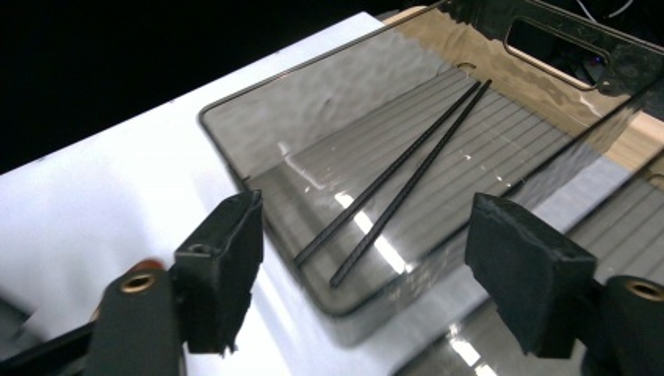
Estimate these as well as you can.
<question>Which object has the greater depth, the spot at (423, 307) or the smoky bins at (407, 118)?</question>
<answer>The smoky bins at (407, 118)</answer>
